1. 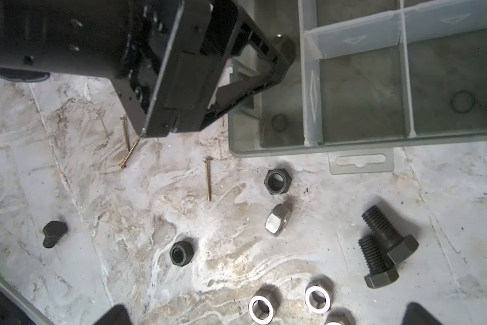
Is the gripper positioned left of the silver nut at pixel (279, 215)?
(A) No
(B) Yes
B
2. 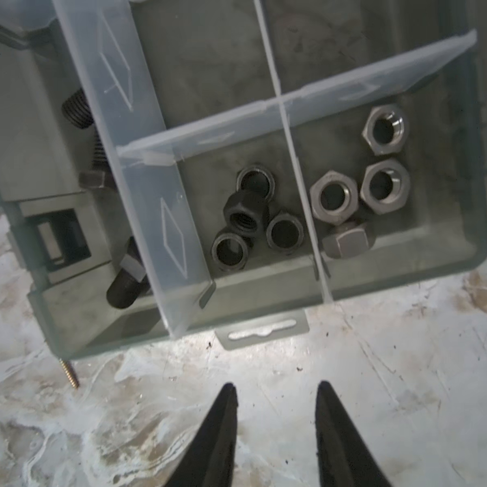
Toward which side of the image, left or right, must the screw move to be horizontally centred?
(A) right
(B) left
A
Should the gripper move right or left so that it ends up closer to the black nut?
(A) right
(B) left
B
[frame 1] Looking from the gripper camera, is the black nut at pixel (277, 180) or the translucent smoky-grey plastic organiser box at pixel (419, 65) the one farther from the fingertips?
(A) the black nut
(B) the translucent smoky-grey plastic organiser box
B
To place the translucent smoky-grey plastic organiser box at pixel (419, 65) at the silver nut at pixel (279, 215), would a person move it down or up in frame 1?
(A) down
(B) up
A
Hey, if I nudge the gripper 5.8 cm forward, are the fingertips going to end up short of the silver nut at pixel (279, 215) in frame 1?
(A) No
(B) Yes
B
